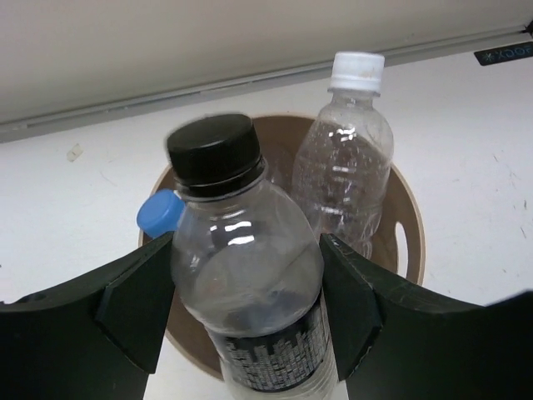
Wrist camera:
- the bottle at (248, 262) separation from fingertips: 35 millimetres
